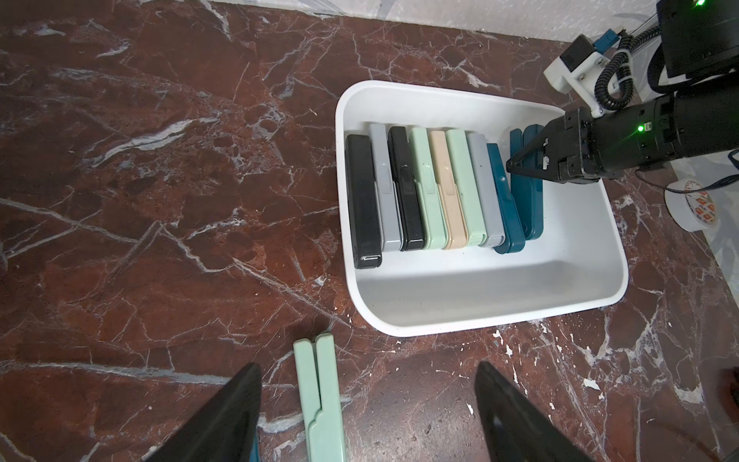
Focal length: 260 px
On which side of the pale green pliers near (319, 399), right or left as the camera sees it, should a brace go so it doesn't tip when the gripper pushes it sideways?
Left.
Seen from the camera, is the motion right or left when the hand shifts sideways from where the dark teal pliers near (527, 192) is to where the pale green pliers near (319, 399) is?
Left.
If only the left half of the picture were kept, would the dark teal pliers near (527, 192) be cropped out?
Yes.
